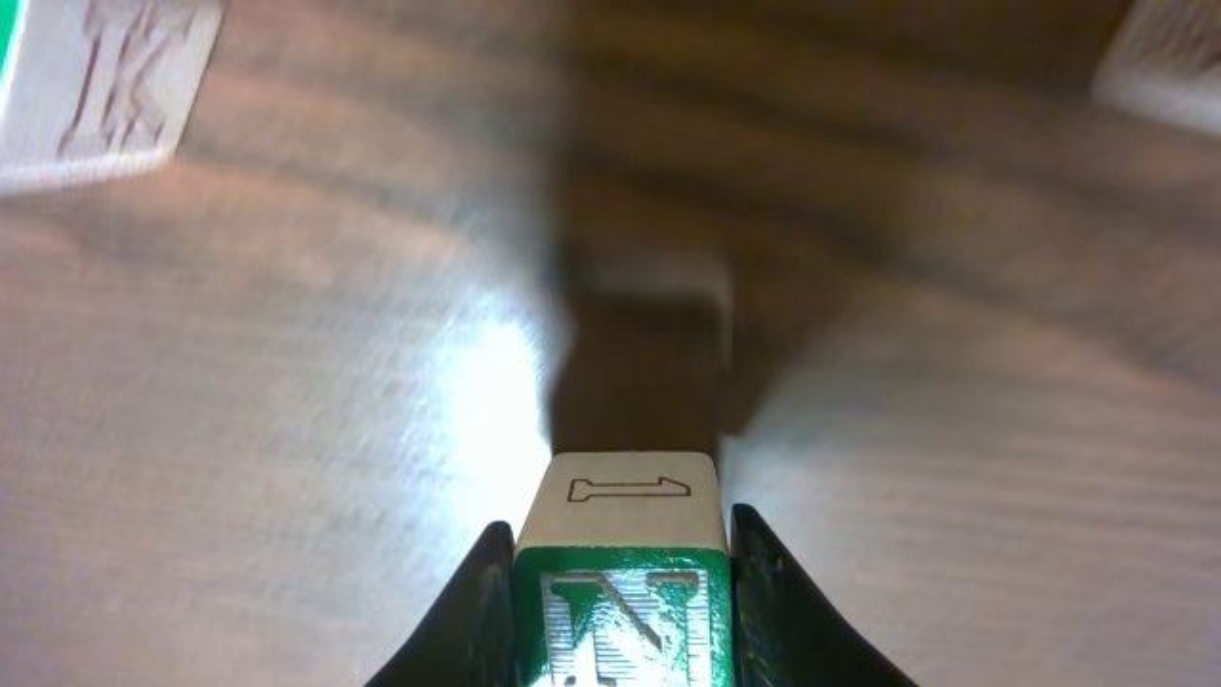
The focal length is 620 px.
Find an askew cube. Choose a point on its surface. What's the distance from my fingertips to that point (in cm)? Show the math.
Where the fingertips would meet: at (602, 568), depth ≈ 9.5 cm
Askew cube: at (620, 569), depth ≈ 8.2 cm
Ahead = object depth - fingertip depth = 8.2 - 9.5 = -1.3 cm
Right of the fingertips ≈ 0.2 cm
Down from the fingertips ≈ -0.5 cm
Distance = sqrt(ahead^2 + right^2 + down^2) = sqrt((-1.3)^2 + 0.2^2 + (-0.5)^2) = 1.4 cm
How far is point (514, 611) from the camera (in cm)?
8.4
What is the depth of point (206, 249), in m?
0.103
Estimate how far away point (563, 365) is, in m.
0.106
